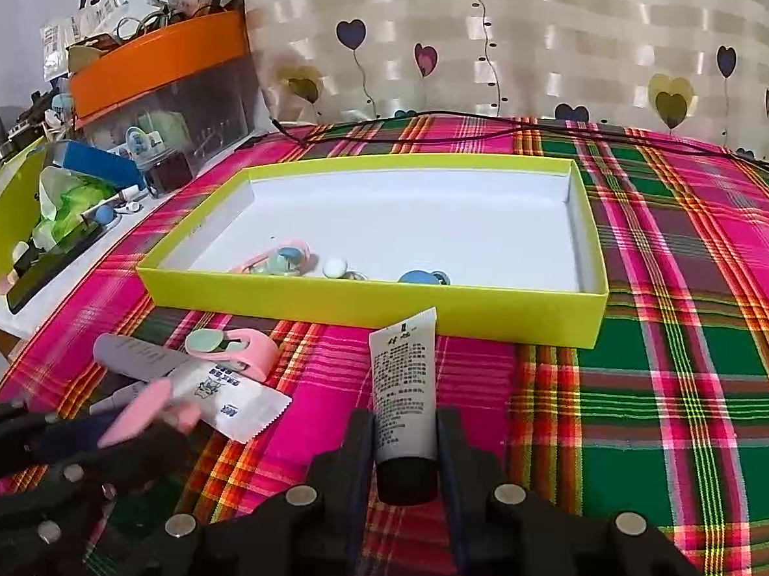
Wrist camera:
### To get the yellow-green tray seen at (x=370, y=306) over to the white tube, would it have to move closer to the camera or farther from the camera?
closer

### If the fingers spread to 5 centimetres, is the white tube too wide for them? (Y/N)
N

